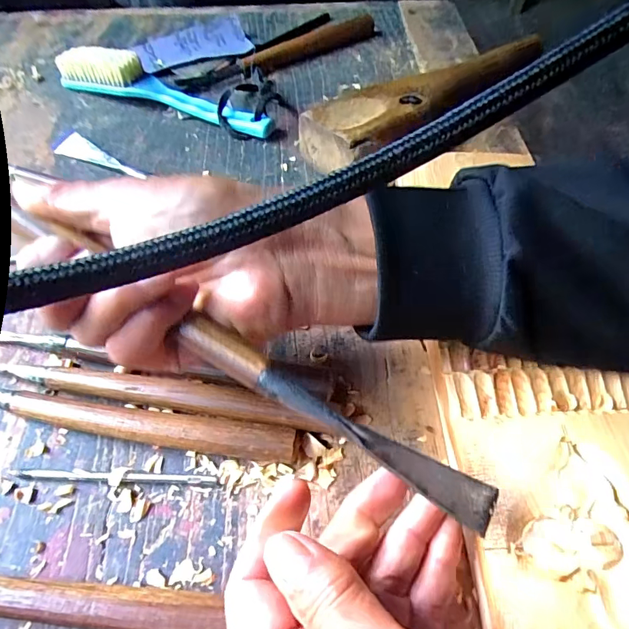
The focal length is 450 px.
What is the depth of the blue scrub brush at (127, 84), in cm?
41.7
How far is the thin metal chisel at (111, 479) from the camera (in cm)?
23.6
